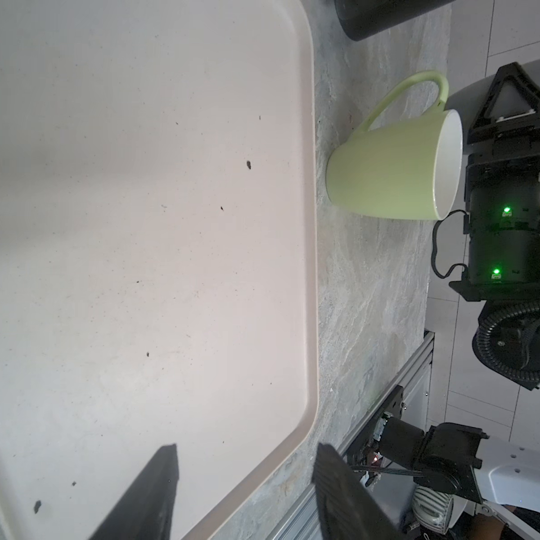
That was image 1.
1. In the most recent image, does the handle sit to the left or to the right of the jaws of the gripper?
Right.
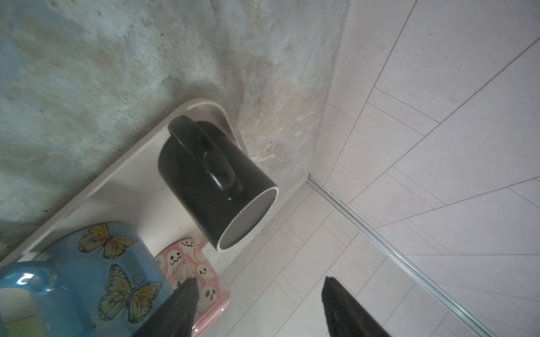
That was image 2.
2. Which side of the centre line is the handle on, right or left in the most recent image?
Left.
